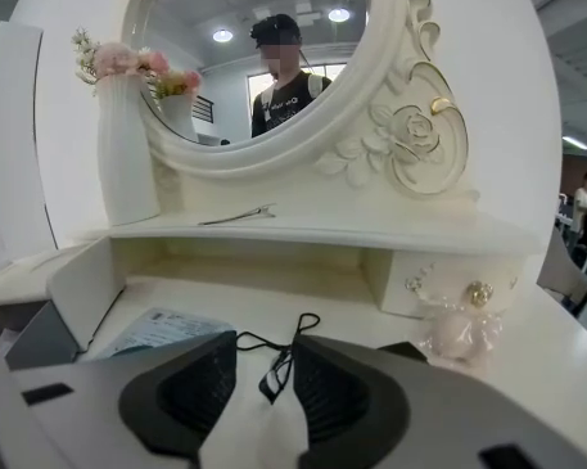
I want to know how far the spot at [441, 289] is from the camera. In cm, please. roughly 15.8 centimeters
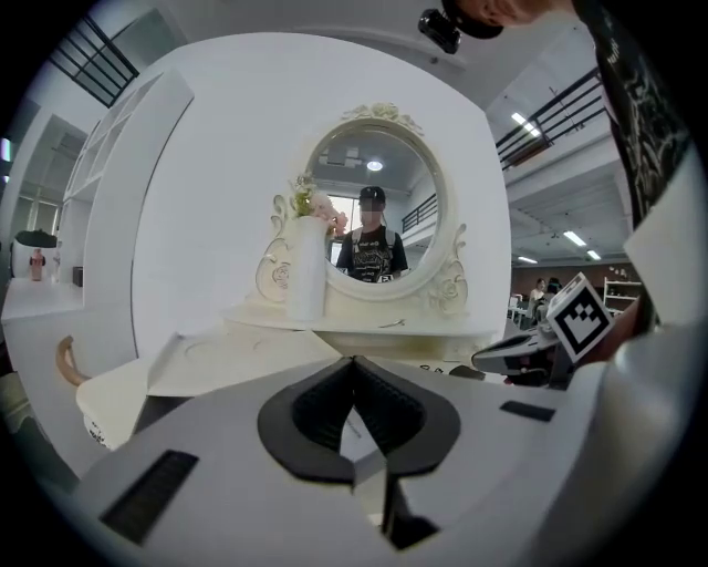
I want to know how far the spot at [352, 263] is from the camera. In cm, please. roughly 49.0 centimeters
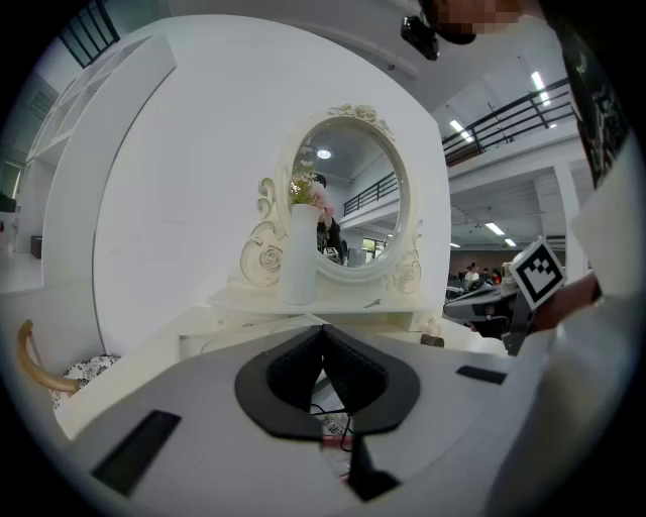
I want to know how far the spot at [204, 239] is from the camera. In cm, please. roughly 37.2 centimeters
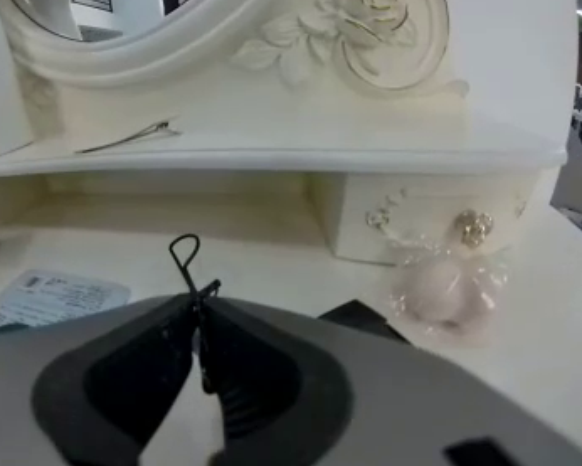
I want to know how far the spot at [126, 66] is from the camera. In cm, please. roughly 17.9 centimeters
